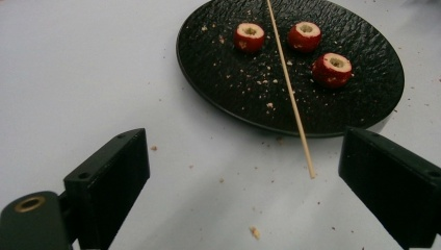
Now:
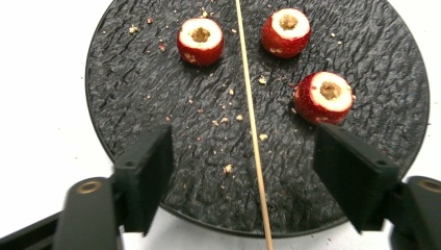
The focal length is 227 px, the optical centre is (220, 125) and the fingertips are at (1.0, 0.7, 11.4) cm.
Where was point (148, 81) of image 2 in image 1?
[213, 57]
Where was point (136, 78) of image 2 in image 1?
[206, 54]
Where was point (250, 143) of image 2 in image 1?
[283, 94]
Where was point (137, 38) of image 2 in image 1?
[206, 34]
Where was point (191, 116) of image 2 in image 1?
[243, 78]
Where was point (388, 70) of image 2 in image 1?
[375, 61]
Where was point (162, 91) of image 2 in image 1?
[223, 63]
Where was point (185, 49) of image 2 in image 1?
[240, 38]
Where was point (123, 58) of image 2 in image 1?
[198, 43]
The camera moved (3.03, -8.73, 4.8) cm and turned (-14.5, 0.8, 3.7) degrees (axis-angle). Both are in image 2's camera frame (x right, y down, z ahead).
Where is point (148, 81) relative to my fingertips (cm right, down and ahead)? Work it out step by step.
In image 1: (213, 57)
Lens distortion: small
Corrected for the turn = (213, 57) rotated by (14.5, -0.8, -3.7) degrees = (202, -12)
Shift in y = -12 - 81 = -93 px
Pixels from centre = -12 - 125 = -137 px
Depth = (focal length · move down - pixels from centre · move ahead) / shift = (227 · (-8.73) - (-137) · 4.8) / (-93) = (-1981.71 - (-657.6)) / (-93) = -1324.11 / (-93) = 14.2 cm
Right of the camera = (x - centre x) · depth / focal length = (148 - 220) · 14.2 / 227 = -4.5 cm
Down from the camera = (y - centre y) · depth / focal length = (81 - 125) · 14.2 / 227 = -2.8 cm
From the fingertips = (right, down, depth) - fingertips = (-4.5, -2.8, 14.2) - (1.0, 0.7, 11.4) = (-5.5, -3.5, 2.8) cm
Would closing now pinch that exact spot? no
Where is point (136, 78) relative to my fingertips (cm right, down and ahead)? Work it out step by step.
In image 1: (206, 54)
Lens distortion: small
Corrected for the turn = (206, 54) rotated by (14.5, -0.8, -3.7) degrees = (194, -15)
Shift in y = -15 - 78 = -93 px
Pixels from centre = -15 - 125 = -140 px
Depth = (focal length · move down - pixels from centre · move ahead) / shift = (227 · (-8.73) - (-140) · 4.8) / (-93) = (-1981.71 - (-672)) / (-93) = -1309.71 / (-93) = 14.1 cm
Right of the camera = (x - centre x) · depth / focal length = (136 - 220) · 14.1 / 227 = -5.2 cm
Down from the camera = (y - centre y) · depth / focal length = (78 - 125) · 14.1 / 227 = -2.9 cm
From the fingertips = (right, down, depth) - fingertips = (-5.2, -2.9, 14.1) - (1.0, 0.7, 11.4) = (-6.2, -3.6, 2.7) cm
Would closing now pinch that exact spot? no
